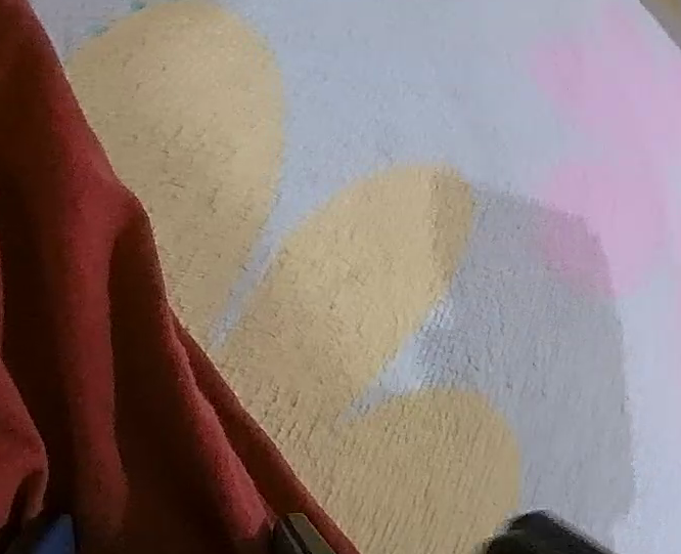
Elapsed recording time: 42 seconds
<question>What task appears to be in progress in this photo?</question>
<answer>The gripper appears to be handling a piece of cloth.</answer>
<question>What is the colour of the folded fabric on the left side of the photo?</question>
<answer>Dark red</answer>
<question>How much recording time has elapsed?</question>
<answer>The elapsed recording time is 42 seconds.</answer>
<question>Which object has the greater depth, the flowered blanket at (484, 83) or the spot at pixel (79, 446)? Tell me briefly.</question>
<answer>The more distant is the flowered blanket at (484, 83).</answer>
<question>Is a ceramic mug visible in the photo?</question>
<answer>No, there is no ceramic mug visible in the photo.</answer>
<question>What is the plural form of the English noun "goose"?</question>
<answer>The plural form of "goose" is "geese".</answer>
